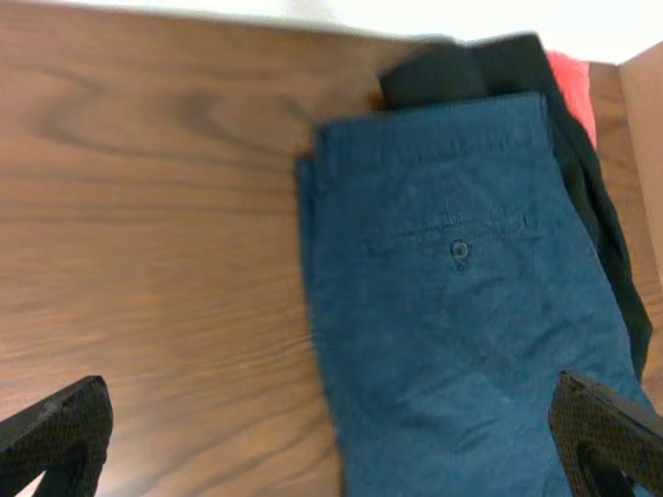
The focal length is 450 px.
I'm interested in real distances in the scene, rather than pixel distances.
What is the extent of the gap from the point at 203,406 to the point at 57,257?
132mm

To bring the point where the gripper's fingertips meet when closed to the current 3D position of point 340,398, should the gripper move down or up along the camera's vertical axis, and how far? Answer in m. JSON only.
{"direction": "down", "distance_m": 0.071}

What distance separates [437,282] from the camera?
34.2 centimetres

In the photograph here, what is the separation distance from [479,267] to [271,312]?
0.17 metres

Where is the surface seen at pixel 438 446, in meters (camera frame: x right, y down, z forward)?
(0.077, 0.143, 0.324)

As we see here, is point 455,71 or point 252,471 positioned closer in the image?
point 252,471

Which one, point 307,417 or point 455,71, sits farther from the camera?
point 455,71

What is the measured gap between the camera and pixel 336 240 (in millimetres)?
324

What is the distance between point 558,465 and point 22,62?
0.48m

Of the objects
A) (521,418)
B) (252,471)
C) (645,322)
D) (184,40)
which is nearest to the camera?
(252,471)

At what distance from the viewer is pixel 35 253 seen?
0.882 feet

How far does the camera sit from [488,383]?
0.34m

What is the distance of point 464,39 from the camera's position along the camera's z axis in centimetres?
39.4

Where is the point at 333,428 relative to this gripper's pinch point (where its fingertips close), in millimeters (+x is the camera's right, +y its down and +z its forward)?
(3, 95, 226)

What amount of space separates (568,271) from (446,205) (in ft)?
0.41

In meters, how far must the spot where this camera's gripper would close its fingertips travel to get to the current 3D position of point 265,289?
0.23

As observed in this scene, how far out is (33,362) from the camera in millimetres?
262

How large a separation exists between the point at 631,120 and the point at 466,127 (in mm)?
254

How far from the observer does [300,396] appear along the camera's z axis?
31.6cm

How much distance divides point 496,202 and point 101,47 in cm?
30.8

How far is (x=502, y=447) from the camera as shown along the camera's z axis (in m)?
0.34

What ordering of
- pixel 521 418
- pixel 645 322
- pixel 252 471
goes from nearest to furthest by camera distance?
pixel 252 471 < pixel 521 418 < pixel 645 322

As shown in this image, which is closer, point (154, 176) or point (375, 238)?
point (154, 176)

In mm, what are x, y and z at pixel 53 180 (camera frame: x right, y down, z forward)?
(-175, -43, 277)

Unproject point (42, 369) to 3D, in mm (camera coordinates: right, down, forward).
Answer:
(-172, 72, 263)

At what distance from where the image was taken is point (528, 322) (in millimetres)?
363

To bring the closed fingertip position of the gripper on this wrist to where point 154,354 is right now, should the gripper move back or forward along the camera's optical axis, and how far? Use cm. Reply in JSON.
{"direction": "forward", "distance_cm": 19.1}
